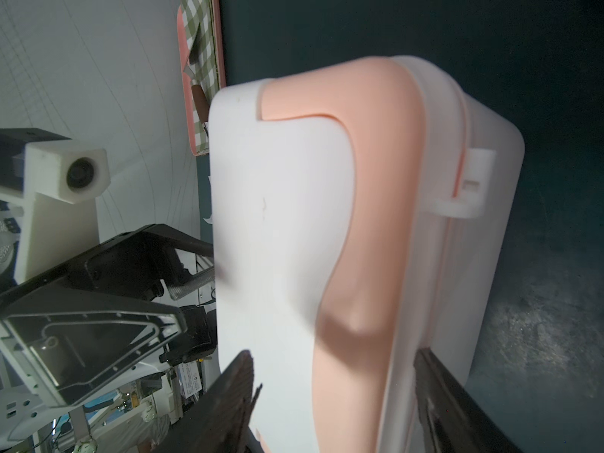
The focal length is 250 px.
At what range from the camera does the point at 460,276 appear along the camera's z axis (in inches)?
4.33

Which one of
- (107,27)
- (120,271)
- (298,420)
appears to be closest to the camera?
(298,420)

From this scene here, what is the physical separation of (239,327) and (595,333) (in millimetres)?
228

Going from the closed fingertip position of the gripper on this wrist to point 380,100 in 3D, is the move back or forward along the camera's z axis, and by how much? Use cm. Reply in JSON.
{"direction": "back", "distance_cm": 1.8}

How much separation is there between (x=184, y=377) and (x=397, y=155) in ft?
3.568

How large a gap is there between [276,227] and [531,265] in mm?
180

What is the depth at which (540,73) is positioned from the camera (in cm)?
14.9

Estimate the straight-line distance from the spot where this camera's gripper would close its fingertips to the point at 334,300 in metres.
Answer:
0.023

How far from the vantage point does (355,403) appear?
103 mm

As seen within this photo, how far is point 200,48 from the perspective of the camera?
1.738 ft

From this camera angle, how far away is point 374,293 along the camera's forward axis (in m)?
0.092

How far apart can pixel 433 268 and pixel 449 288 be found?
0.024 metres

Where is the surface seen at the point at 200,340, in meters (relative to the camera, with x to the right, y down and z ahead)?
(-0.182, 0.193, 0.486)

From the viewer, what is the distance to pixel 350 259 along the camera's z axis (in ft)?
0.312

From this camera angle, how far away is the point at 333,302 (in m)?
0.105

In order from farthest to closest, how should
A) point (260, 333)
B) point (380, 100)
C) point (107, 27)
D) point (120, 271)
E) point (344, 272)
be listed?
point (107, 27) → point (120, 271) → point (260, 333) → point (344, 272) → point (380, 100)

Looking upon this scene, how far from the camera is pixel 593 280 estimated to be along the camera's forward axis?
5.52 inches

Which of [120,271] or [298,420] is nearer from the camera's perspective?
[298,420]

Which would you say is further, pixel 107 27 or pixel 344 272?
pixel 107 27

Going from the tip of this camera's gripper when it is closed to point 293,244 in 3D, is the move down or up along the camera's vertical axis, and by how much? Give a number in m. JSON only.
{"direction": "up", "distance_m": 0.042}

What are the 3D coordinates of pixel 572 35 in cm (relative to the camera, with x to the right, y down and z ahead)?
(16.4, -10.8, 13.6)

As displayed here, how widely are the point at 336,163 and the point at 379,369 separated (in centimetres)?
7.5

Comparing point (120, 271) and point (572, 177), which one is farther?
point (120, 271)

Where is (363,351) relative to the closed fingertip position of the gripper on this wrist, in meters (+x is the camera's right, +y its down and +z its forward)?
(0.014, -0.004, 0.003)

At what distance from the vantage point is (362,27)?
0.821 ft

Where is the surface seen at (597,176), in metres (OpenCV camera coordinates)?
(0.177, -0.028, 0.134)

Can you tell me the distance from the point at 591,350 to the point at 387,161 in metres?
0.194
